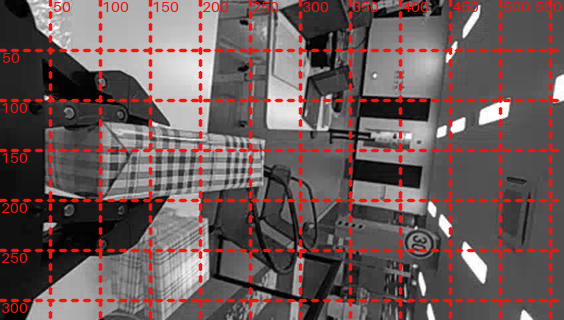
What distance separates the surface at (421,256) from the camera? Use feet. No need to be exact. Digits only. 14
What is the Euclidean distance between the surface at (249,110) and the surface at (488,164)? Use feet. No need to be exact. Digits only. 13
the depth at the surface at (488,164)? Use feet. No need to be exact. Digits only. 15
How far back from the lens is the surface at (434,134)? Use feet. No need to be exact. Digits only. 29
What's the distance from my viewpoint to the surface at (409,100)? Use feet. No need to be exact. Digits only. 30
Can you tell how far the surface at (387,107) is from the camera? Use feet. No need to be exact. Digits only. 30
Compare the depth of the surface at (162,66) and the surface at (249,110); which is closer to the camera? surface at (162,66)
